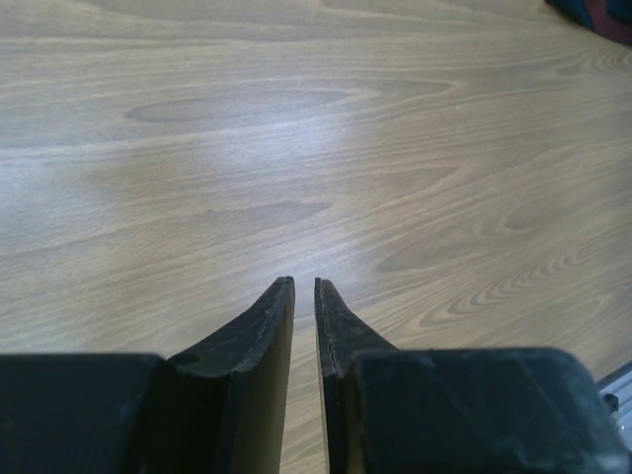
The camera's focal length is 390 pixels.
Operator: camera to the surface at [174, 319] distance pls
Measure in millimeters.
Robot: 264 mm
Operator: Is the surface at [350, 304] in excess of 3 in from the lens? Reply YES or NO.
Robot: YES
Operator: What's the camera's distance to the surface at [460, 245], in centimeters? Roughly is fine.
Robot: 37 cm
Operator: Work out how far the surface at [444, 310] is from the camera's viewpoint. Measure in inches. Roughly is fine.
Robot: 15 in
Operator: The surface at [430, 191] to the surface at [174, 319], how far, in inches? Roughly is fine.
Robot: 9 in
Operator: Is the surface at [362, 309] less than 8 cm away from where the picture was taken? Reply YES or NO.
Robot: NO
